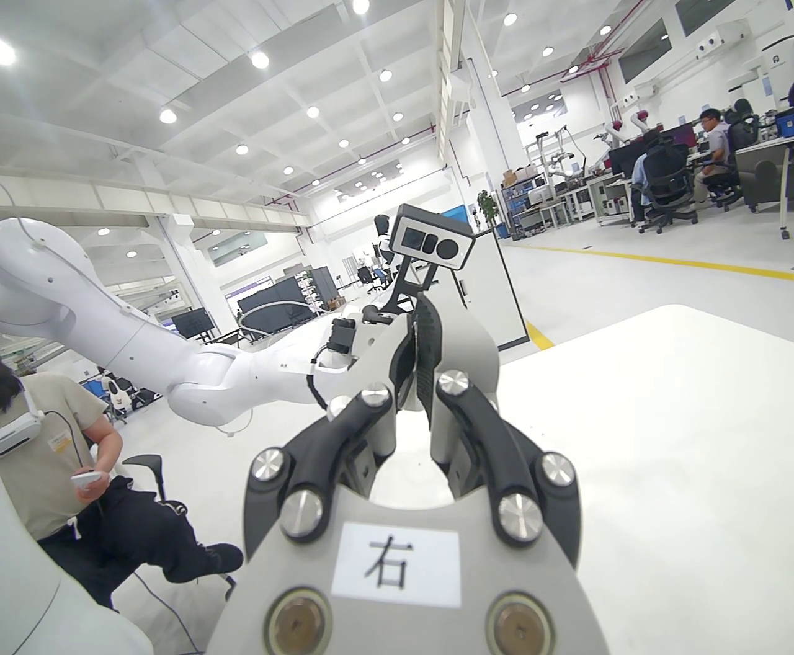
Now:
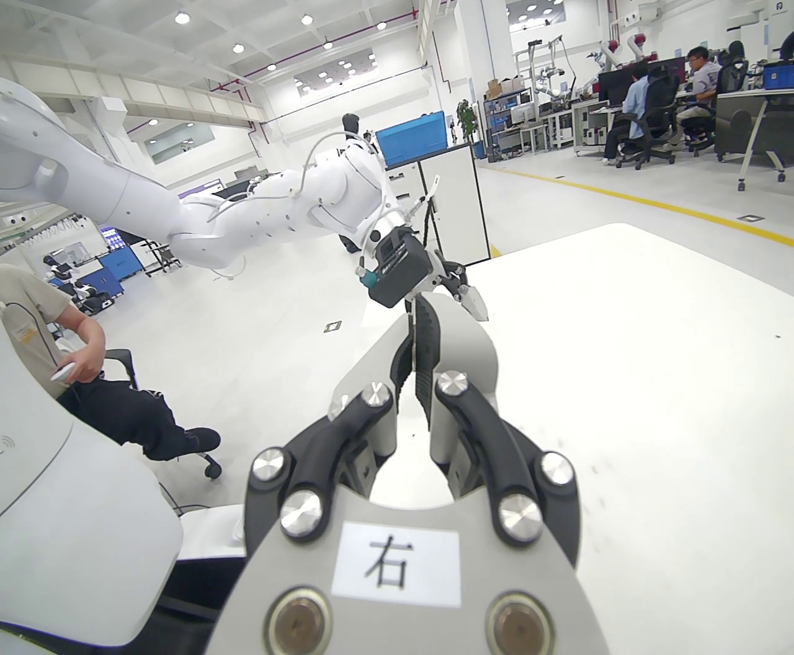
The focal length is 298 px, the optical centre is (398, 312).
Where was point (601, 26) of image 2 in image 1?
[602, 111]
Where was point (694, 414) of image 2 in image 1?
out of view
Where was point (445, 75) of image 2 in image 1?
[463, 172]
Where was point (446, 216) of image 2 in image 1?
[477, 298]
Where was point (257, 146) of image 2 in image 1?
[303, 246]
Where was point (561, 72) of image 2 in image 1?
[570, 155]
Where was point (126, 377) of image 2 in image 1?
[154, 486]
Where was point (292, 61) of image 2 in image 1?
[333, 176]
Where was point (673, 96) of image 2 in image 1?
[685, 160]
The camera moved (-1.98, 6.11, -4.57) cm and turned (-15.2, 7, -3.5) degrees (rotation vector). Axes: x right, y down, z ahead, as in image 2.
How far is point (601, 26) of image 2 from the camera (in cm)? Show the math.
Same point in image 1: (602, 111)
Lens distortion: too large to triangulate
Depth ≈ 502.6 cm
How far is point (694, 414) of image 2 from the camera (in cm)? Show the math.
Same point in image 1: out of view, so can't triangulate
Depth ≈ 24.5 cm
